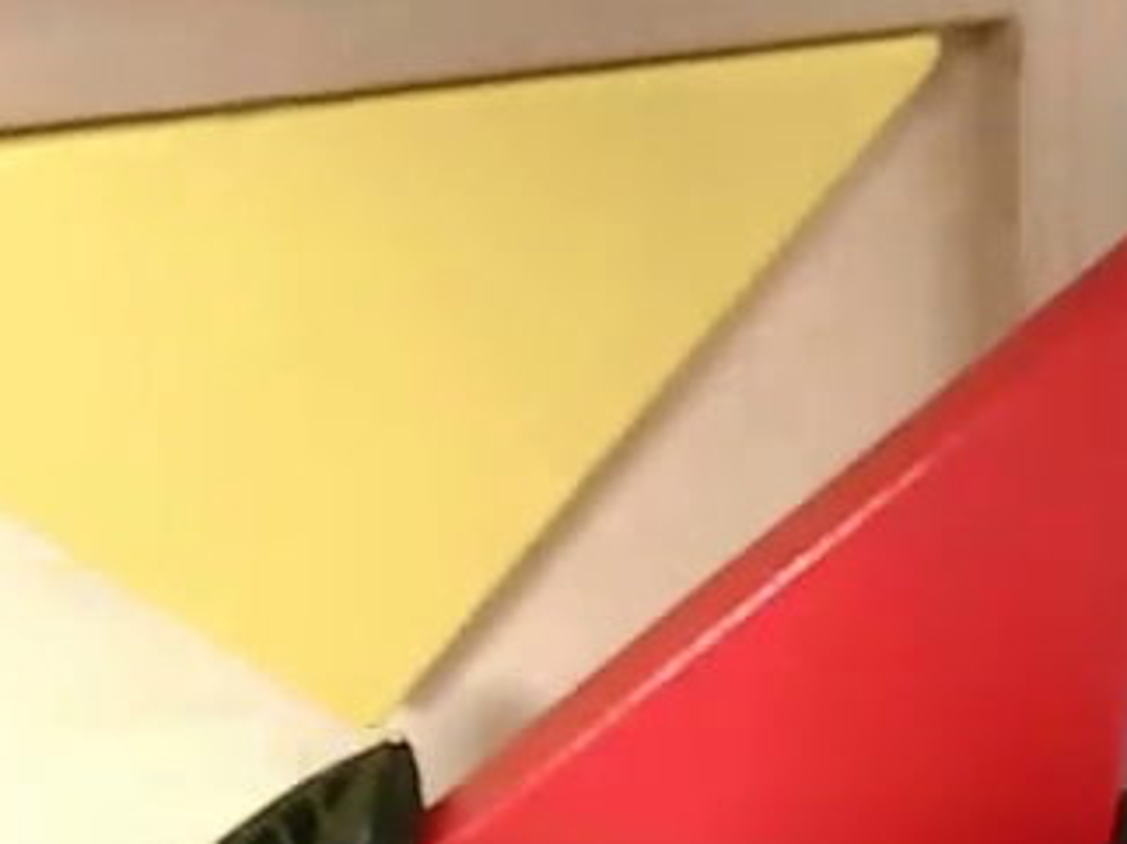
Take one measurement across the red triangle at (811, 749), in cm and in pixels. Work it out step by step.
True size: about 3.9 cm
Endpoints: (564, 702), (1111, 807)
Size in the image = sqrt((1111 - 564)^2 + (807 - 702)^2) = 557 px
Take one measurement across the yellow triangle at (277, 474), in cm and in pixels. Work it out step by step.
True size: about 4.5 cm
Endpoints: (238, 114), (302, 692)
Size in the image = sqrt((302 - 238)^2 + (692 - 114)^2) = 582 px
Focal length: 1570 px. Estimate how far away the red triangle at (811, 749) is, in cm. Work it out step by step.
Distance from the camera = focal length * true size / size in the image = 1570 * 3.9 / 557 = 11.0 cm
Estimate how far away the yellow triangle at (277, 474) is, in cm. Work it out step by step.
Distance from the camera = focal length * true size / size in the image = 1570 * 4.5 / 582 = 12.1 cm
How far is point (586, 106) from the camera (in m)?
0.11
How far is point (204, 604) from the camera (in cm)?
12.3
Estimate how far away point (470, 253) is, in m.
0.12
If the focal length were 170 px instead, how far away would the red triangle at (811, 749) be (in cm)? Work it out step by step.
Distance from the camera = focal length * true size / size in the image = 170 * 3.9 / 557 = 1.2 cm
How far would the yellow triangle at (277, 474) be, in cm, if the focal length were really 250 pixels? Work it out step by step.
Distance from the camera = focal length * true size / size in the image = 250 * 4.5 / 582 = 1.9 cm
